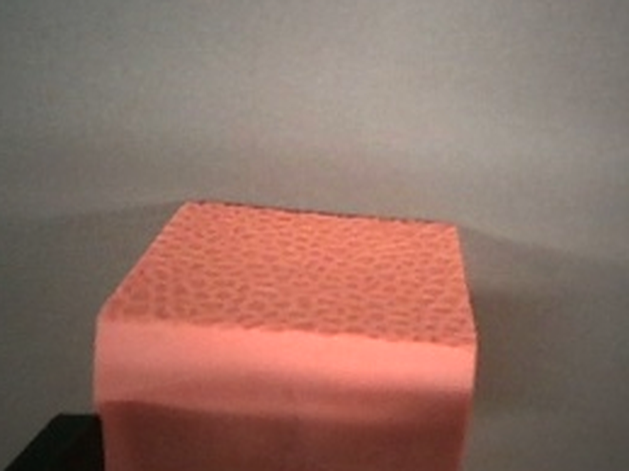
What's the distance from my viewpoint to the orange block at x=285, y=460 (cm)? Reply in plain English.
The camera is 15.9 cm from the orange block at x=285, y=460.
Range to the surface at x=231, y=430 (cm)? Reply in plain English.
Depth: 15.8 cm.
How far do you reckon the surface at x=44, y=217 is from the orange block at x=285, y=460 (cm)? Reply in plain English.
approx 8.3 cm
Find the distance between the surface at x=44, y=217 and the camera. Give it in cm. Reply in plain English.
The depth is 21.0 cm.
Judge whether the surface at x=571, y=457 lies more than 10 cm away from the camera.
yep
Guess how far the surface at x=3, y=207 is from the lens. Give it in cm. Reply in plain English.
Its depth is about 21.0 cm.
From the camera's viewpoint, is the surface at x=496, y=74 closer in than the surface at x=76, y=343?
yep
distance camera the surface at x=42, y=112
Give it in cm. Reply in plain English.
Looks like 20.2 cm.
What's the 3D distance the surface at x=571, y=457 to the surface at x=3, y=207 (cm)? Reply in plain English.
Roughly 13.7 cm in a straight line.
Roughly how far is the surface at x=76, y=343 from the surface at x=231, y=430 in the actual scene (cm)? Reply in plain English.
Roughly 7.3 cm.
